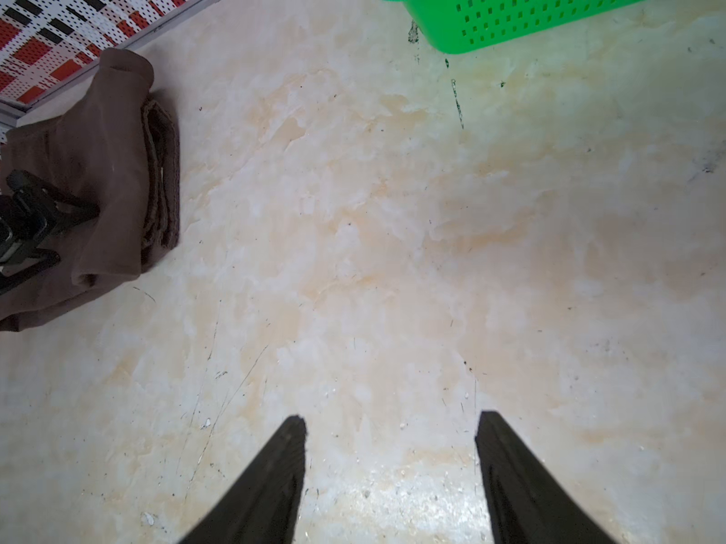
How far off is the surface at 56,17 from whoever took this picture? Looks like 487 mm.
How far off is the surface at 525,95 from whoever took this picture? Looks like 217 mm.
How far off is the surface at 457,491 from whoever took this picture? Looks like 203 mm.
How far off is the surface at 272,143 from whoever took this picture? Looks like 325 mm.
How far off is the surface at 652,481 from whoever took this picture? Looks like 159 mm.
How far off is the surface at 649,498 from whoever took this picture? Looks like 159 mm.
